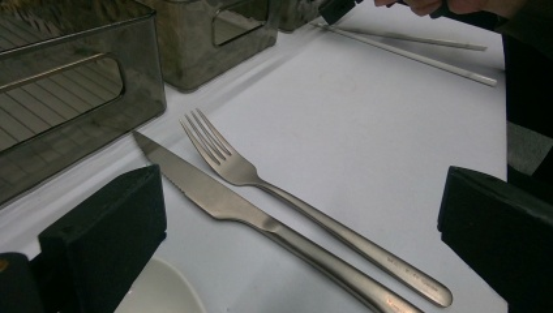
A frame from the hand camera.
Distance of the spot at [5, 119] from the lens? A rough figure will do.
Approx. 15 centimeters.
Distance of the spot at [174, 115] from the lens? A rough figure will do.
Approx. 23 centimeters.
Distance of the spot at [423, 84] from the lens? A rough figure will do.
Approx. 32 centimeters.
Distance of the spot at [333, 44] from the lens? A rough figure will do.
Approx. 36 centimeters.
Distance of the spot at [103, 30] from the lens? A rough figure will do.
Approx. 16 centimeters.
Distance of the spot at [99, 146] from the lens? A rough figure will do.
Approx. 19 centimeters.
